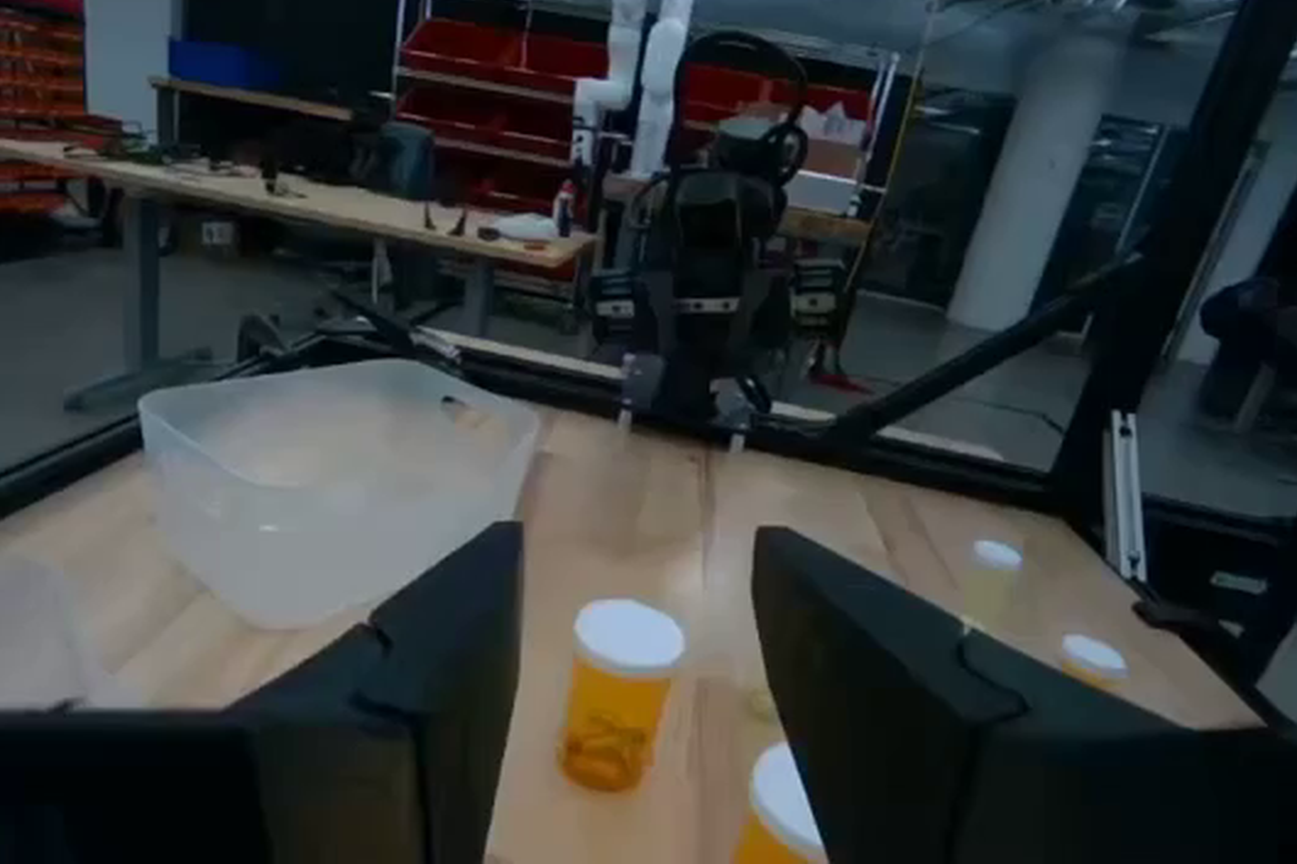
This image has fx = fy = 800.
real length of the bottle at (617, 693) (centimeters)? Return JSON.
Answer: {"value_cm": 8.0}
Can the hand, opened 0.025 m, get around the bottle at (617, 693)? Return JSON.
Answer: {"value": false}
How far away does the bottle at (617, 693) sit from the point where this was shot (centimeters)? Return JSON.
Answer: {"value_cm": 31.3}
